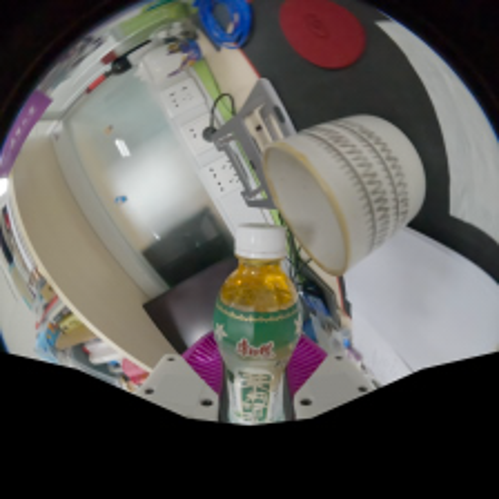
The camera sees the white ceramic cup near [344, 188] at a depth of 6.9cm.
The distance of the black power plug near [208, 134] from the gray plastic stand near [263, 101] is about 19.7cm.
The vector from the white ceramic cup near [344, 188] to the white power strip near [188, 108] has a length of 43.1cm.
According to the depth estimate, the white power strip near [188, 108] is 33.4cm from the camera.
